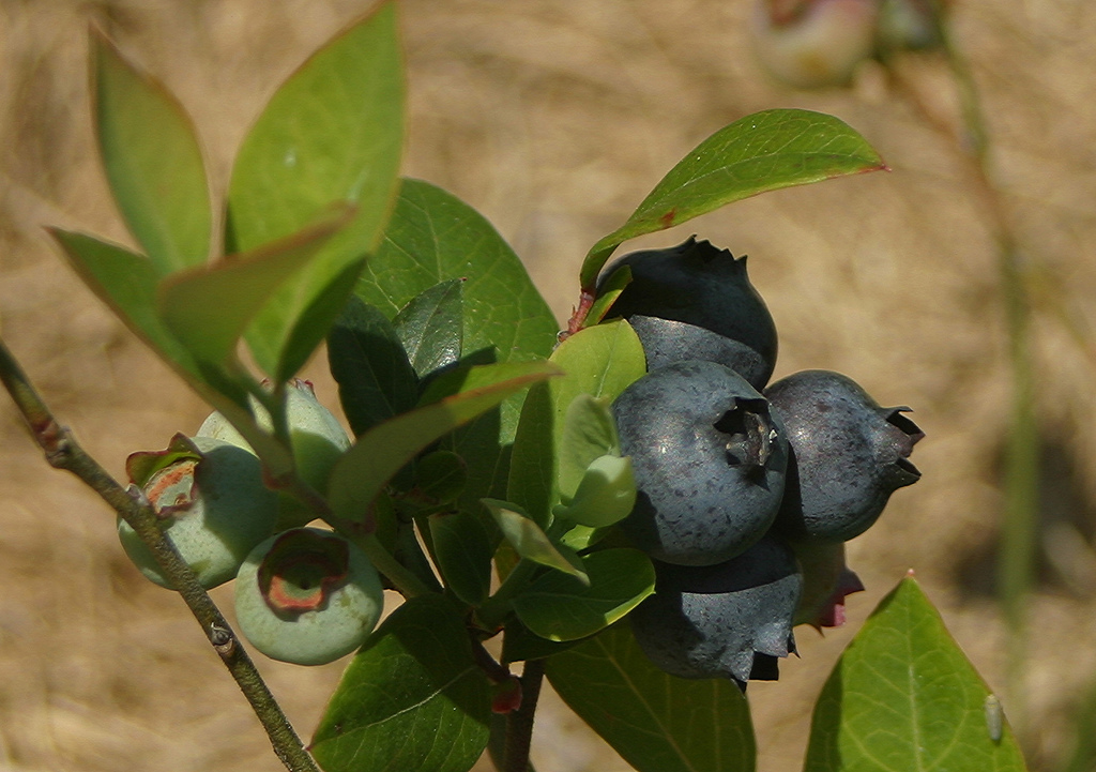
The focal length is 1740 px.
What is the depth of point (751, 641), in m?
0.142
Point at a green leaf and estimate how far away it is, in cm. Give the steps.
Position in the image: (743, 171)
Edge pixels: (583, 263), (849, 127)
Apparent size = sqrt((849 - 583)**2 + (263 - 127)**2) = 299 px
Real size ~ 2.4 cm
Depth = focal length * real size / apparent size = 1740 * 2.4 / 299 = 14.0 cm
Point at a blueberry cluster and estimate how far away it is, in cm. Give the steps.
Position in the image: (741, 470)
Edge pixels: (704, 243), (774, 678)
Apparent size = sqrt((774 - 704)**2 + (678 - 243)**2) = 441 px
Real size ~ 3.6 cm
Depth = focal length * real size / apparent size = 1740 * 3.6 / 441 = 14.2 cm
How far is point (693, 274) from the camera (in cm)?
15.0
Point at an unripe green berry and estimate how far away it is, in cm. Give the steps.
Position in the image: (201, 506)
Edge pixels: (161, 451), (241, 561)
Apparent size = sqrt((241 - 161)**2 + (561 - 451)**2) = 136 px
Real size ~ 1.1 cm
Depth = focal length * real size / apparent size = 1740 * 1.1 / 136 = 14.1 cm
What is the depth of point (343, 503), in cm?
13.0
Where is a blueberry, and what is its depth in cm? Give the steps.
Position in the image: (700, 462)
Edge pixels: (687, 361), (712, 562)
Apparent size = sqrt((712 - 687)**2 + (562 - 361)**2) = 203 px
Real size ~ 1.6 cm
Depth = focal length * real size / apparent size = 1740 * 1.6 / 203 = 13.7 cm
